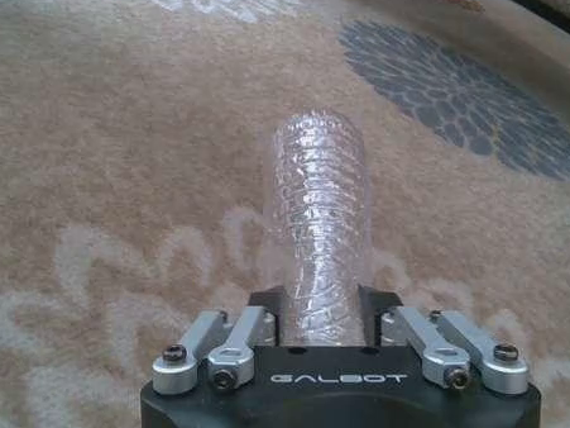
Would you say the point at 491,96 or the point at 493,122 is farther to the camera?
the point at 491,96

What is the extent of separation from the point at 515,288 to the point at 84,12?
17.05 inches

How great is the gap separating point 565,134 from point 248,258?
607 mm

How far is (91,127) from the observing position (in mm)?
326

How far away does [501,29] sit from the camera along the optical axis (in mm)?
1136

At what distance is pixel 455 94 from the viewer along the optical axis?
65.5 cm

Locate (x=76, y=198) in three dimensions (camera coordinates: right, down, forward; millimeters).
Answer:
(-115, -9, 276)

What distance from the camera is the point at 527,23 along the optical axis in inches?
53.36

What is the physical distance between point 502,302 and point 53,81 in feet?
1.159

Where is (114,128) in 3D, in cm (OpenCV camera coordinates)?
(-11.5, -5.8, 33.4)

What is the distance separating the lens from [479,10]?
3.952 ft

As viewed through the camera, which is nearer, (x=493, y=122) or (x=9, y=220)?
(x=9, y=220)

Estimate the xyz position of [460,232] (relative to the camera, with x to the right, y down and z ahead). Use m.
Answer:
(0.142, 0.015, 0.397)

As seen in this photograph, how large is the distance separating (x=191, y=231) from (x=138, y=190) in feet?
0.139

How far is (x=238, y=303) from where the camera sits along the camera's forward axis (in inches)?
10.44

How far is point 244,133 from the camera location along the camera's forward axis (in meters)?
0.390

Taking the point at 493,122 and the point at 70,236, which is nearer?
the point at 70,236

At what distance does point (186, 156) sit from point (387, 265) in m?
0.155

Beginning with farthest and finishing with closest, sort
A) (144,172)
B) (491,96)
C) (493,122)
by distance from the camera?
(491,96)
(493,122)
(144,172)

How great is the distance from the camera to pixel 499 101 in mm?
704

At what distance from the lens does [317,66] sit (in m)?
0.547

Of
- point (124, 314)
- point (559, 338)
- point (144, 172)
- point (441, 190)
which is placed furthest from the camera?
point (441, 190)

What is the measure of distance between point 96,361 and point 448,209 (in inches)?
12.02
